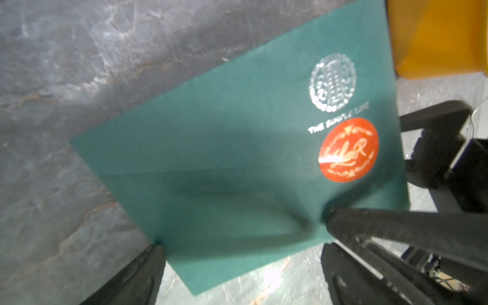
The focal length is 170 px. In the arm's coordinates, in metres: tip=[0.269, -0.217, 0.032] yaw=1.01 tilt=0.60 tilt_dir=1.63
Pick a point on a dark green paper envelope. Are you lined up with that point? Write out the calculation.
Dark green paper envelope: pixel (224, 163)
Going straight down, the gripper lands at: (237, 244)
Error right in the image ≈ -0.010 m
Error up in the image ≈ 0.047 m
Image right, in the arm's axes = (cos(yaw), sin(yaw)) = (cos(1.01), sin(1.01)) = (0.532, 0.847)
Image up, in the arm's axes = (-sin(yaw), cos(yaw)) = (-0.847, 0.532)
Move = error right * image right + error up * image up = -0.010 * (0.532, 0.847) + 0.047 * (-0.847, 0.532) = (-0.045, 0.017) m
Goal = tip + move = (0.269, -0.217) + (-0.045, 0.017) = (0.224, -0.200) m
Distance to move = sqrt((-0.045)^2 + 0.017^2) = 0.048 m
Lined up (within 0.02 m)? 0.048 >= 0.02, so no
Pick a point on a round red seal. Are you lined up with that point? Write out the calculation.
Round red seal: pixel (348, 150)
Going straight down, the gripper lands at: (237, 244)
Error right in the image ≈ 0.050 m
Error up in the image ≈ 0.052 m
Image right, in the arm's axes = (cos(yaw), sin(yaw)) = (cos(1.01), sin(1.01)) = (0.532, 0.847)
Image up, in the arm's axes = (-sin(yaw), cos(yaw)) = (-0.847, 0.532)
Move = error right * image right + error up * image up = 0.050 * (0.532, 0.847) + 0.052 * (-0.847, 0.532) = (-0.017, 0.070) m
Goal = tip + move = (0.269, -0.217) + (-0.017, 0.070) = (0.252, -0.147) m
Distance to move = sqrt((-0.017)^2 + 0.070^2) = 0.072 m
Lined up (within 0.02 m)? 0.072 >= 0.02, so no
